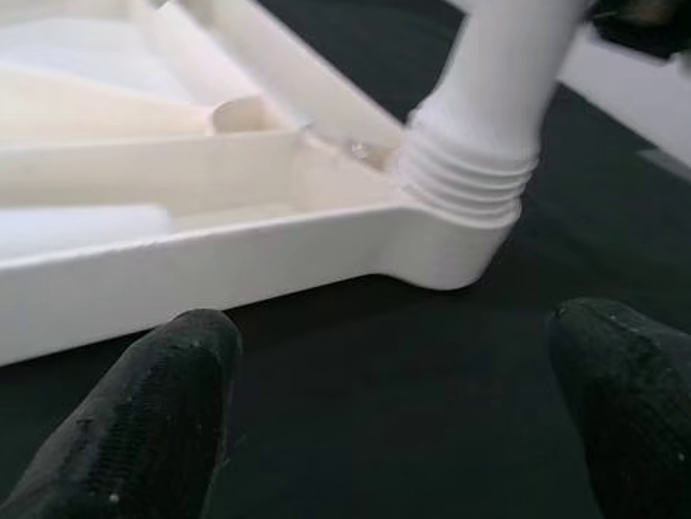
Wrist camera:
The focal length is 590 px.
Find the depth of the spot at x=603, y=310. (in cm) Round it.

It's roughly 9 cm from the lens.

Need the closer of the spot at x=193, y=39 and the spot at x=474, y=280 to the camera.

The nearer one is the spot at x=474, y=280.

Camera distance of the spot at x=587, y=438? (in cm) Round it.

Estimated at 8 cm.

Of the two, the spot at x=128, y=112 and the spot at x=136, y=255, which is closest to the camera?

The spot at x=136, y=255 is the nearer one.

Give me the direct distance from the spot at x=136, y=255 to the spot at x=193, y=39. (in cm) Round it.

approx 17 cm

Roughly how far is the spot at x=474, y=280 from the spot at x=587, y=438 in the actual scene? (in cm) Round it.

They're about 14 cm apart.

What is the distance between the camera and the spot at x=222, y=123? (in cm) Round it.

Maybe 21 cm.

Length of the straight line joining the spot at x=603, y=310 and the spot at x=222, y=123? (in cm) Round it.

Best guess: 16 cm.

